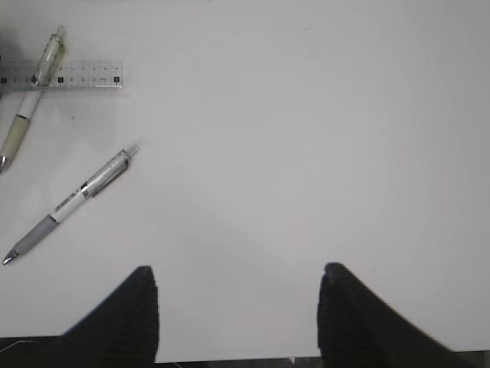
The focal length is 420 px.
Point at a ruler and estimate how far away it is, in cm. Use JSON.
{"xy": [77, 73], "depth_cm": 39.6}
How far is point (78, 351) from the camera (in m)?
0.076
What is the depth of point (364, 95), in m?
0.410
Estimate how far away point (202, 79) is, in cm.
40.3
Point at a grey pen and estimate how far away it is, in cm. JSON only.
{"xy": [67, 206], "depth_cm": 36.6}
